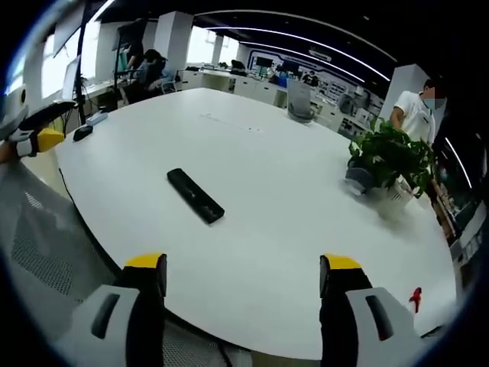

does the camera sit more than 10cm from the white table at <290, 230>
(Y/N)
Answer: Y
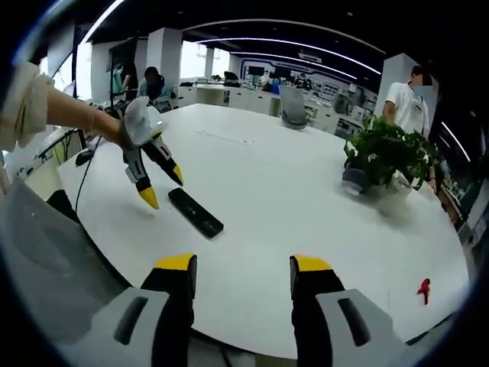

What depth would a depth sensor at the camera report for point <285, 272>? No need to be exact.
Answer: 24cm.
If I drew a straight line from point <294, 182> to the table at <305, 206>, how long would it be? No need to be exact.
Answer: Roughly 10cm in a straight line.
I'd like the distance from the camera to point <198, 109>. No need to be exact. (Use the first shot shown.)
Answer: Approximately 69cm.
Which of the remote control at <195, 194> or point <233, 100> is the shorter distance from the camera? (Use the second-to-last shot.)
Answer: Should be the remote control at <195, 194>.
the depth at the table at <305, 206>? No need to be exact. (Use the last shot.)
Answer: I'd say 38cm.
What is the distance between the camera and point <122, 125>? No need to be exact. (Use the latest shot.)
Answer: About 21cm.
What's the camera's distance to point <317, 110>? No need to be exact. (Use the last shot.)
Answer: Close to 217cm.
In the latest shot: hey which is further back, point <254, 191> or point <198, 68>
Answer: My answer is point <198, 68>.
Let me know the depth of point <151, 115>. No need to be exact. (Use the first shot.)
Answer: It's 58cm away.
